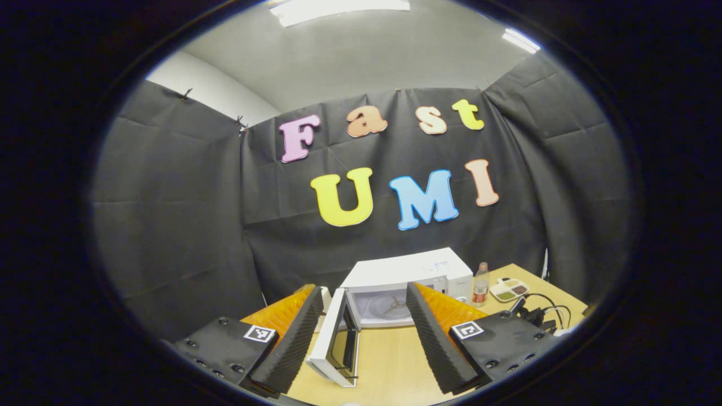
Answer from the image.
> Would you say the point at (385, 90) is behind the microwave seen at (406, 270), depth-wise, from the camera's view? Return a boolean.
True
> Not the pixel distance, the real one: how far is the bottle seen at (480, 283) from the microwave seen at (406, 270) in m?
The estimated distance from the microwave seen at (406, 270) to the bottle seen at (480, 283) is 0.301 m.
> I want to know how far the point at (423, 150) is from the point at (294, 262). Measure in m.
A string stretched from the point at (423, 150) to the point at (294, 262) would measure 1.053 m.
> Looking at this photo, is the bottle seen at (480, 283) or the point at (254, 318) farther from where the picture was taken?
Comparing the point at (254, 318) and the bottle seen at (480, 283), the more distant object is the bottle seen at (480, 283).
